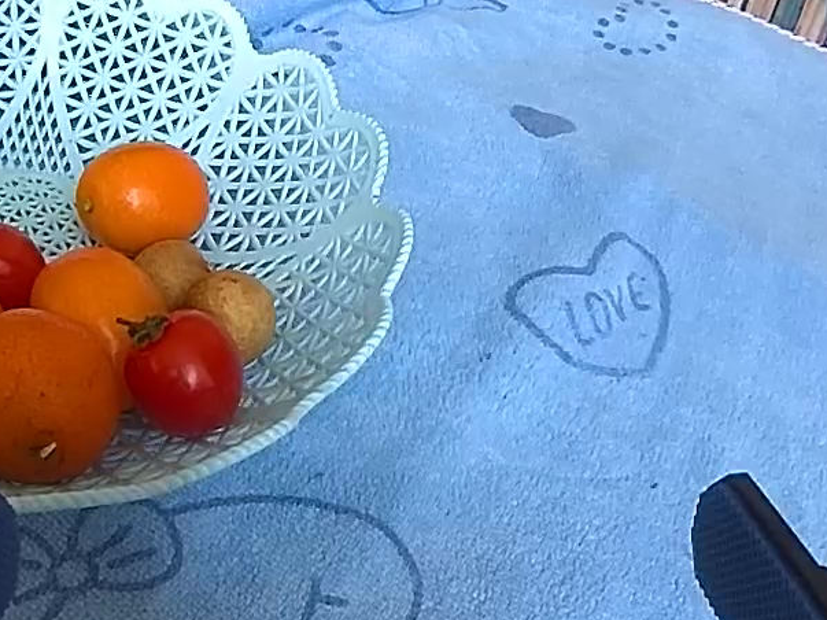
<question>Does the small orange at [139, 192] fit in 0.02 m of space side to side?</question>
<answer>no</answer>
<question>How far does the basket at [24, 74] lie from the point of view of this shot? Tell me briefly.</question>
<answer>Looks like 0.284 m.</answer>
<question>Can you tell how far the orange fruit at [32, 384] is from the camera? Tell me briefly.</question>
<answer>Close to 0.164 m.</answer>
